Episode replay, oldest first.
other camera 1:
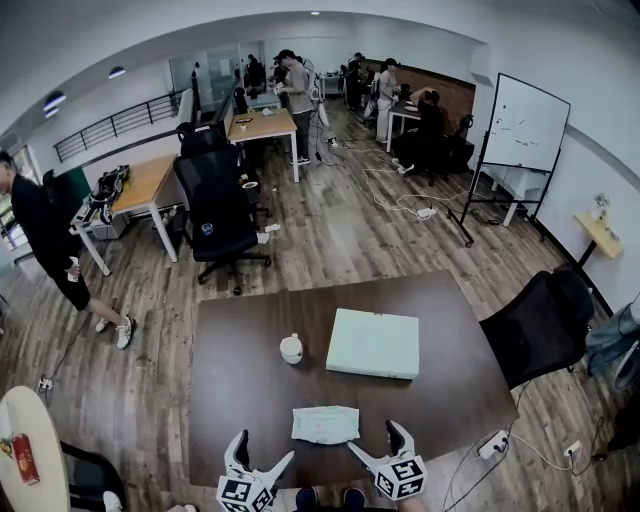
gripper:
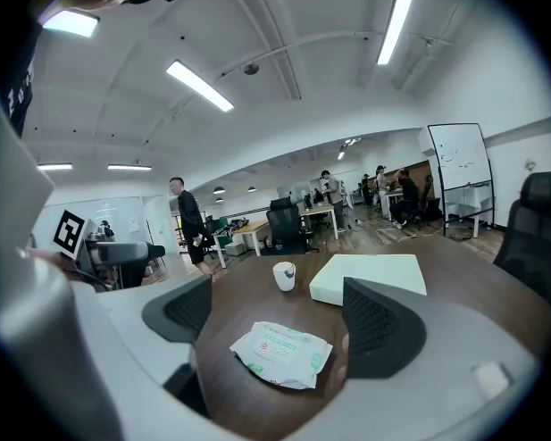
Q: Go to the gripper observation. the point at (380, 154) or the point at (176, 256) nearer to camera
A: The point at (380, 154), it seems.
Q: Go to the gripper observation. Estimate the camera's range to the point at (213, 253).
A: Approximately 3.86 metres.
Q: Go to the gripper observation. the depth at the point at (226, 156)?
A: It's about 3.35 metres away.
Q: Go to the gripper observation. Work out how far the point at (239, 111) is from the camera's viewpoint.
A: 2.76 metres or so.
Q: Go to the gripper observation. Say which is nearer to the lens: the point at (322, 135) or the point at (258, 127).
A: Looks like the point at (322, 135).
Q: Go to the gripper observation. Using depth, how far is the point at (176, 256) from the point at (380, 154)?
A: My estimate is 8.20 metres.
